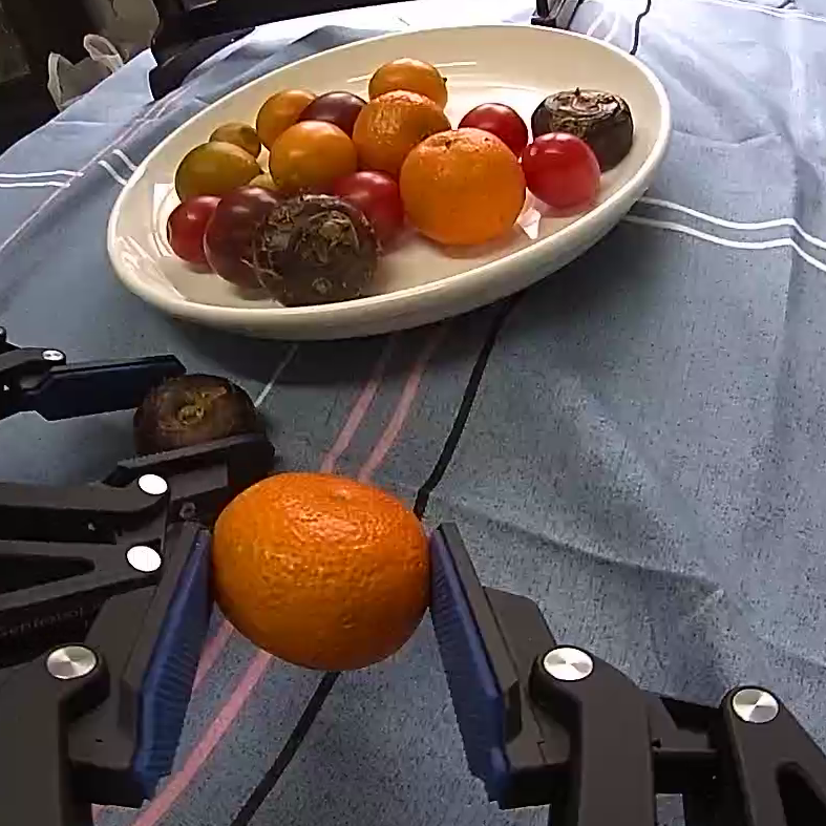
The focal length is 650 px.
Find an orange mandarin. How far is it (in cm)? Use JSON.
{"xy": [321, 570], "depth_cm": 10.6}
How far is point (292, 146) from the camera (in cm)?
24.3
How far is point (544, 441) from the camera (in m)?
0.170
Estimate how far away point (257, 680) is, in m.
0.152
